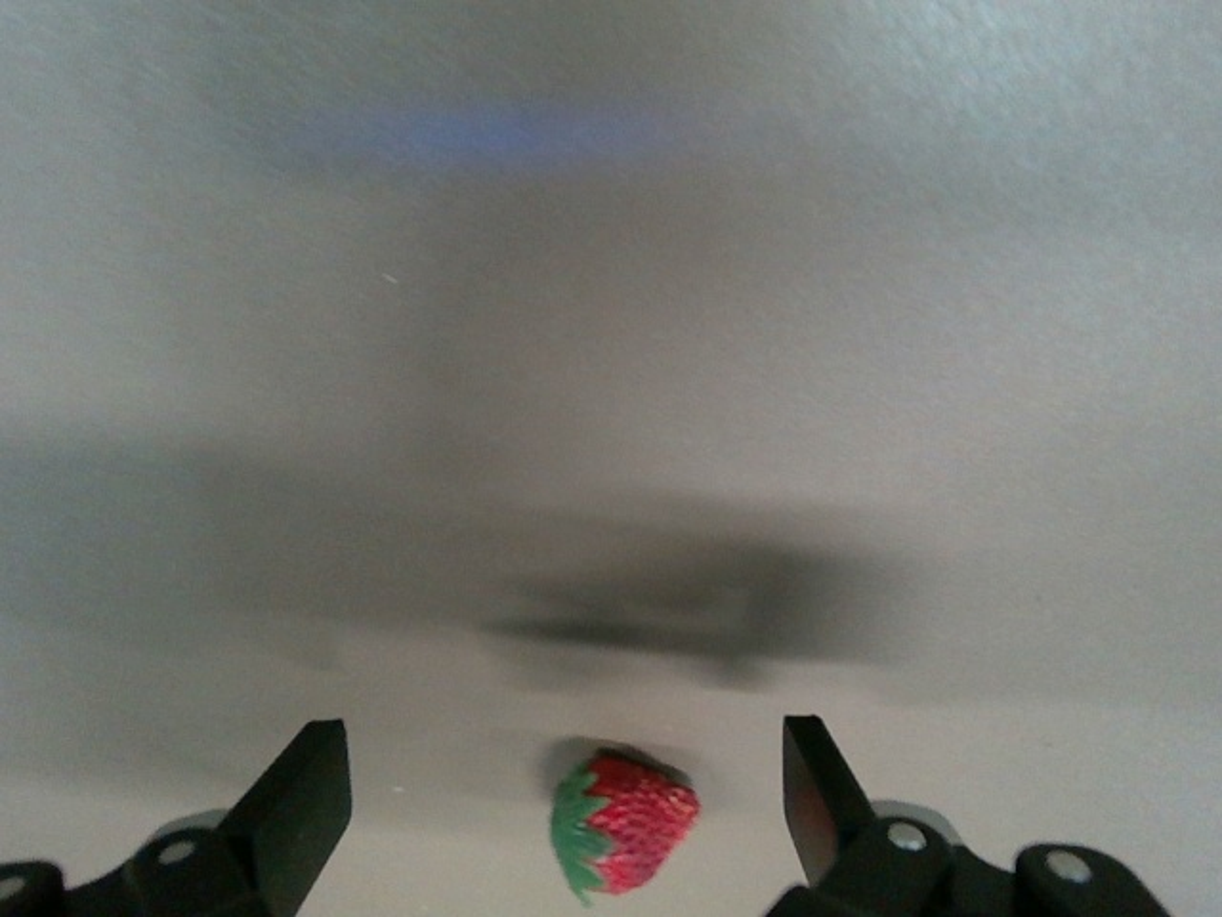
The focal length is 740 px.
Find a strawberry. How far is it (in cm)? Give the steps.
Pixel: (625, 810)
Opposite edges: (568, 776), (658, 866)
Size in the image = √((658 − 568)² + (866 − 776)²) = 127 px
Physical size ≈ 3.1 cm
Depth = focal length × physical size ÷ size in the image = 740 × 3.1 ÷ 127 = 18.1 cm
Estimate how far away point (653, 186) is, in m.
0.120
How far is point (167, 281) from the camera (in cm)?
13.6
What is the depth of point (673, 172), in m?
0.119
